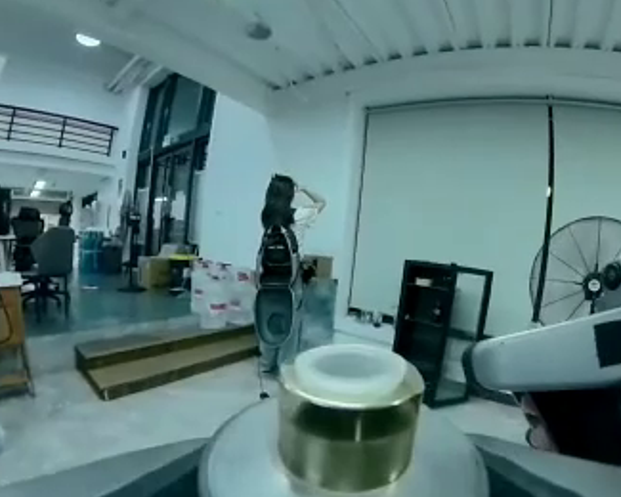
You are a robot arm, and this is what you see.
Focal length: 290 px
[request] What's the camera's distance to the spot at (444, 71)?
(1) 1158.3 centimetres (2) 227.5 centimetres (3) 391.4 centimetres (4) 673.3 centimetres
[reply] (2) 227.5 centimetres
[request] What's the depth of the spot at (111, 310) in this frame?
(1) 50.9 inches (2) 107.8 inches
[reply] (2) 107.8 inches
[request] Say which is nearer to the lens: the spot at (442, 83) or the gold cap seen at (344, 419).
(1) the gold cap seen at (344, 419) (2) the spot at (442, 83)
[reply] (1) the gold cap seen at (344, 419)
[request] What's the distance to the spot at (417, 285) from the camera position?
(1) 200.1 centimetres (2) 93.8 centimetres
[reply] (1) 200.1 centimetres
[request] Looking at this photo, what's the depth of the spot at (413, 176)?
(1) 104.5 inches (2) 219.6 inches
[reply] (1) 104.5 inches
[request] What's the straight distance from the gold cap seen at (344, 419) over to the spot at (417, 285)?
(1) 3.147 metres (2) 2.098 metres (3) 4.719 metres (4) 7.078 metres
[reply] (2) 2.098 metres
